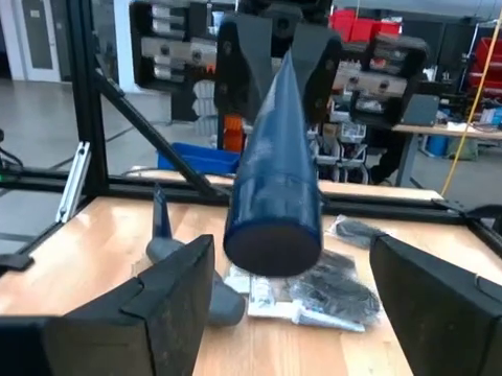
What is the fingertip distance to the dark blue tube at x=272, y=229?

0.023 meters.

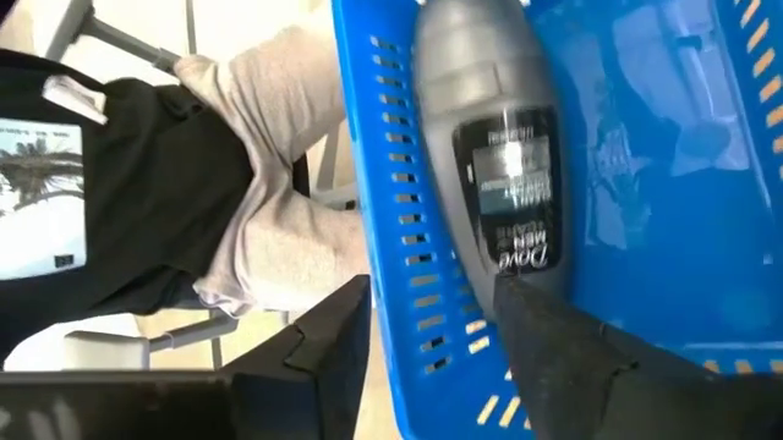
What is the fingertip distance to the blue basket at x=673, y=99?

0.094 meters.

